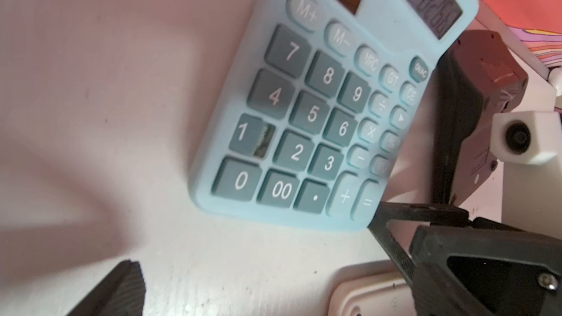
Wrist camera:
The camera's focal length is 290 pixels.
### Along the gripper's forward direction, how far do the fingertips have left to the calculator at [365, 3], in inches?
Around 3.0 in.

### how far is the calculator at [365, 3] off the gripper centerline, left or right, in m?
Right 0.033 m.

